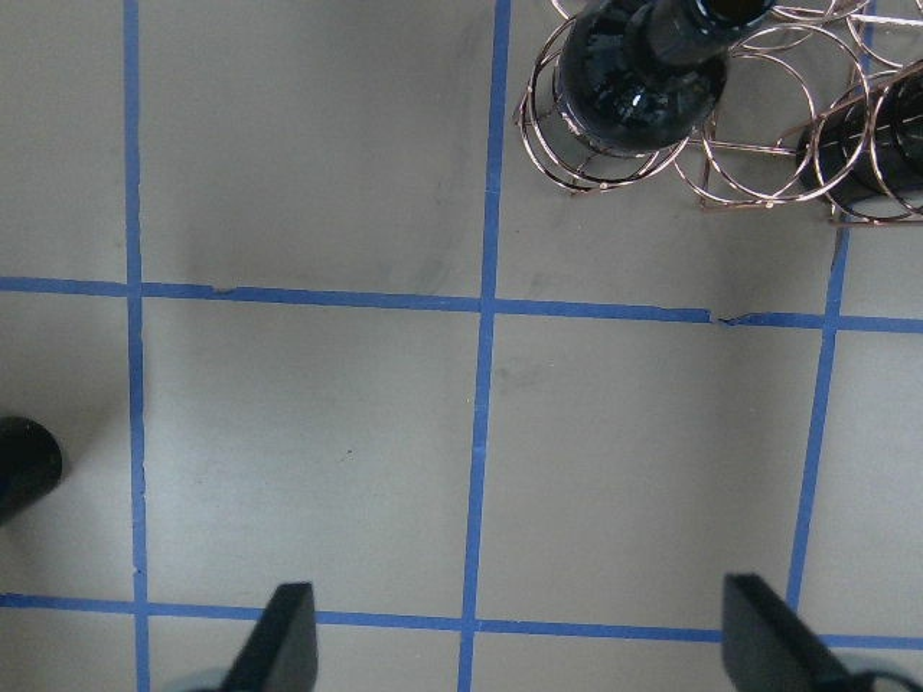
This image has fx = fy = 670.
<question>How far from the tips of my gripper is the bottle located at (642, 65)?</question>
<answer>0.204 m.</answer>
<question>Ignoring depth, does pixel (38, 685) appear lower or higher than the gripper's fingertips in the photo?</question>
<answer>Lower.</answer>
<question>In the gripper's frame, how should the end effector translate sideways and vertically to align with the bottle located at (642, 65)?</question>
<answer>0.057 m right, 0.158 m up.</answer>
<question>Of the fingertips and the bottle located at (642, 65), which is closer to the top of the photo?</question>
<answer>The bottle located at (642, 65).</answer>
